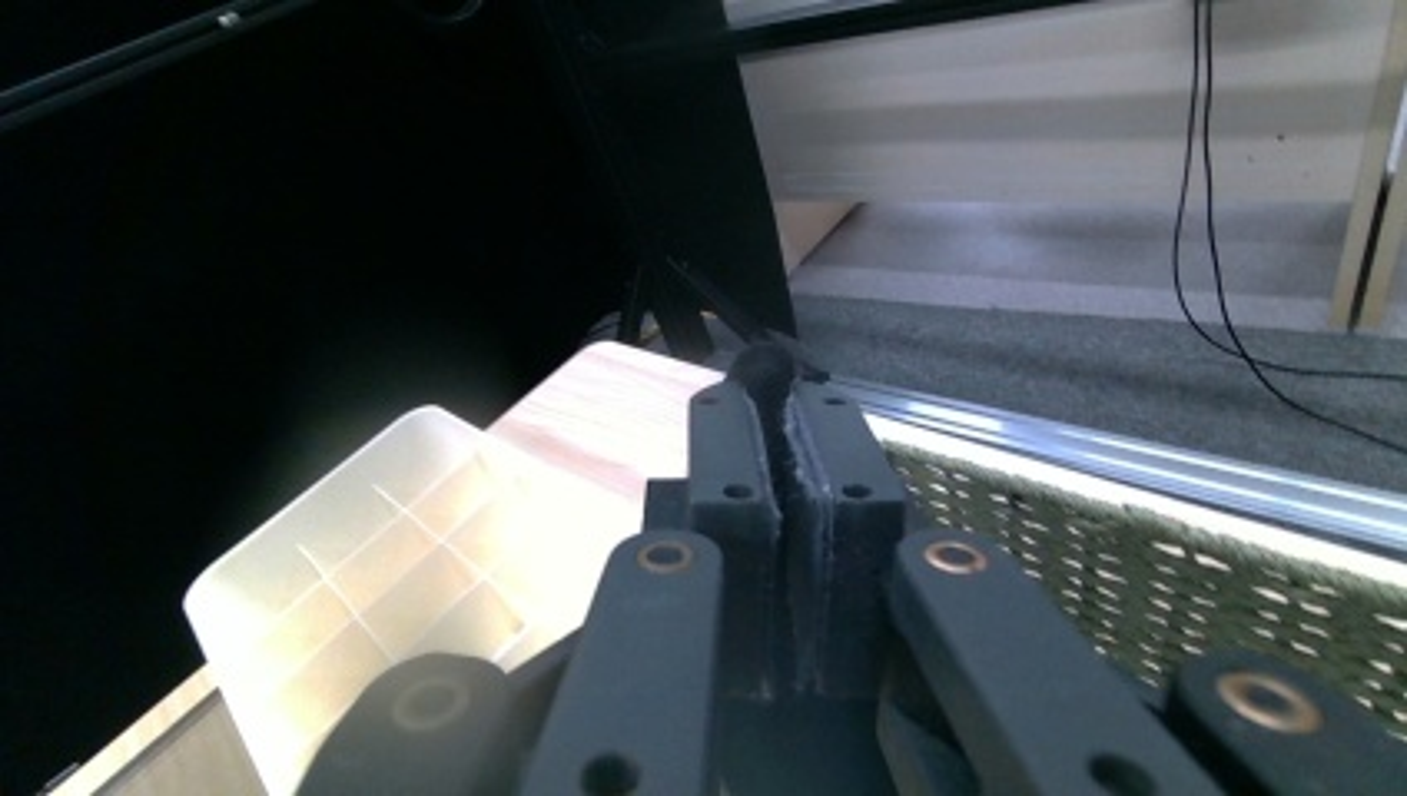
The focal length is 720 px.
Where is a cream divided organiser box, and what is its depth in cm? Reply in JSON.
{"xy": [436, 555], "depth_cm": 45.8}
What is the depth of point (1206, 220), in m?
1.233
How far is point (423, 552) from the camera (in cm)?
48.1
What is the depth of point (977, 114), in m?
1.345
